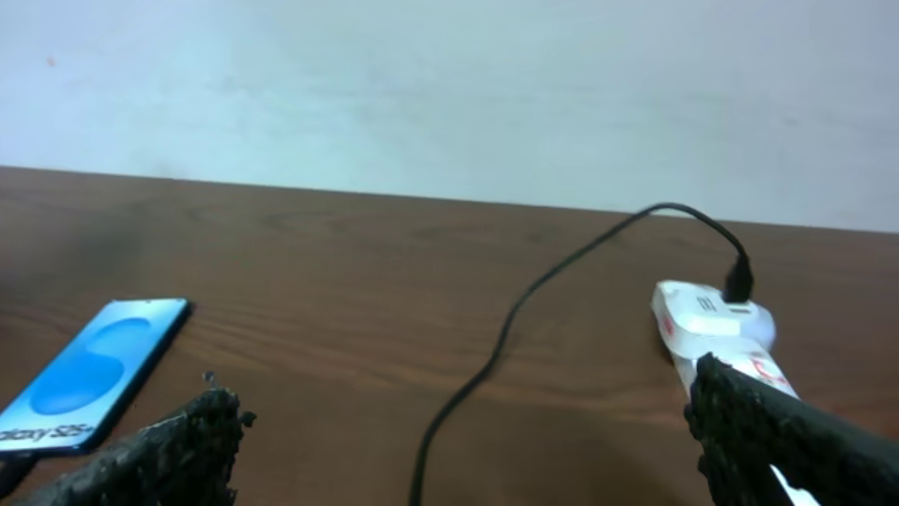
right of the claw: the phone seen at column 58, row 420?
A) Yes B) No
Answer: B
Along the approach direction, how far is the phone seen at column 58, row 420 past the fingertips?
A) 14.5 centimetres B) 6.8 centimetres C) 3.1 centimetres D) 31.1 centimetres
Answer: A
